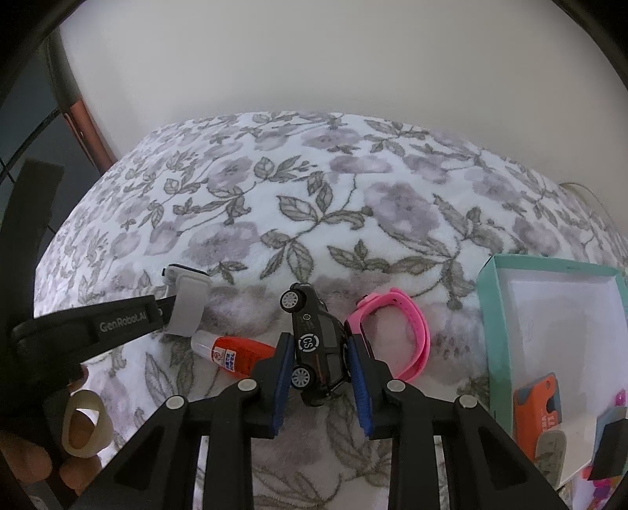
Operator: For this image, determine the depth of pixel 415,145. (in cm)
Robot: Depth: 25.3 centimetres.
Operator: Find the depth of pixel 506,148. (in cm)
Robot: Roughly 24.8 centimetres from the viewpoint.
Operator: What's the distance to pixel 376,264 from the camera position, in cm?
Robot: Looks like 17.5 centimetres.
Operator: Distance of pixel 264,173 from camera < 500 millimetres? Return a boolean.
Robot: True
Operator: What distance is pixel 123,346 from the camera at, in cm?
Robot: Depth: 16.0 centimetres.
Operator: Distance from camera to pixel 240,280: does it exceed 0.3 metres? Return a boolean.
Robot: False
